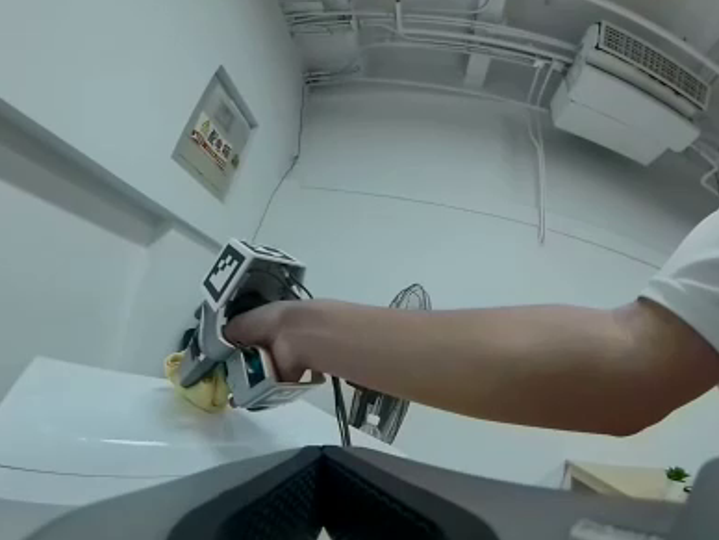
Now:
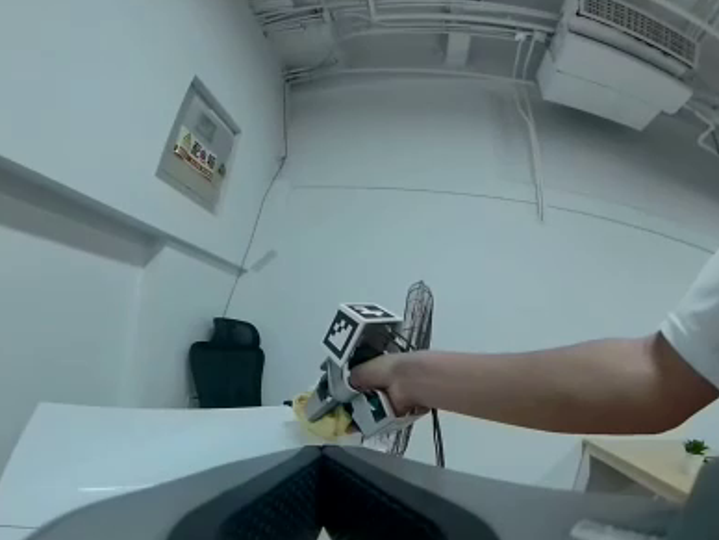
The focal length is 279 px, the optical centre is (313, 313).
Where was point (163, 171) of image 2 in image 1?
[179, 154]
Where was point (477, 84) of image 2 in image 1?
[492, 106]
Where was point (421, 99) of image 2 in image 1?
[436, 114]
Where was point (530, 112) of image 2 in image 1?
[541, 138]
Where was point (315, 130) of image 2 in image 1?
[330, 134]
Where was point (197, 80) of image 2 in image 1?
[221, 70]
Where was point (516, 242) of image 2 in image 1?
[515, 261]
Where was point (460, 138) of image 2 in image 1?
[470, 156]
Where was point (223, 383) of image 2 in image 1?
hidden
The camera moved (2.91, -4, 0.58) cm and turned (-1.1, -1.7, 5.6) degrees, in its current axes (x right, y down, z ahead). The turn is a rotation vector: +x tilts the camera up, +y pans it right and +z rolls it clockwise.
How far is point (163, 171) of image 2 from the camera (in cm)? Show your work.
Same point in image 1: (179, 154)
Lens distortion: too large to triangulate
Estimated depth ≈ 106.9 cm
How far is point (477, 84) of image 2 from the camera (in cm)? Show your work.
Same point in image 1: (492, 106)
Lens distortion: too large to triangulate
Estimated depth ≈ 155.5 cm
